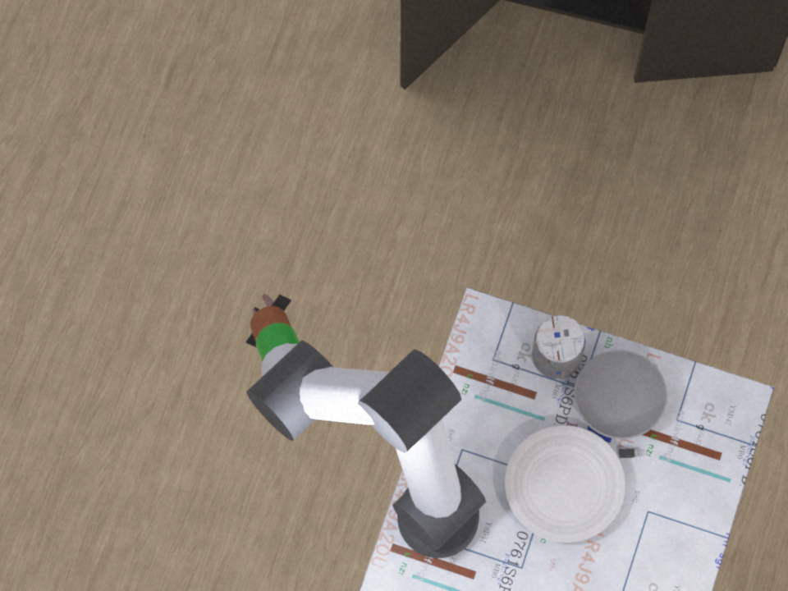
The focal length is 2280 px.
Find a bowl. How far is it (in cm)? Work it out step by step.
Position in the image: (620, 394)
Opposite edges: (588, 362), (653, 427)
Size in pixels = sqrt((653 - 588)**2 + (427 - 362)**2) = 92 px
Physical size ~ 15.6 cm
Depth = focal length * physical size / size in pixels = 2280 * 15.6 / 92 = 386.6 cm
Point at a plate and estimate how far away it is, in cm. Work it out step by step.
Position in the image: (565, 483)
Opposite edges: (522, 441), (607, 526)
Size in pixels = sqrt((607 - 522)**2 + (526 - 441)**2) = 120 px
Physical size ~ 20.0 cm
Depth = focal length * physical size / size in pixels = 2280 * 20.0 / 120 = 380.0 cm
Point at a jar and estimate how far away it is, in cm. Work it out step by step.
Position in the image: (558, 346)
Opposite edges: (550, 377), (565, 316)
Size in pixels = sqrt((565 - 550)**2 + (377 - 316)**2) = 63 px
Physical size ~ 11.2 cm
Depth = focal length * physical size / size in pixels = 2280 * 11.2 / 63 = 405.3 cm
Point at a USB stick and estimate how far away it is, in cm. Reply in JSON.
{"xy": [629, 453], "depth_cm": 384.9}
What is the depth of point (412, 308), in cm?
464.5
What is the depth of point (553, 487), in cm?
383.6
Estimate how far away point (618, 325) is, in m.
4.633
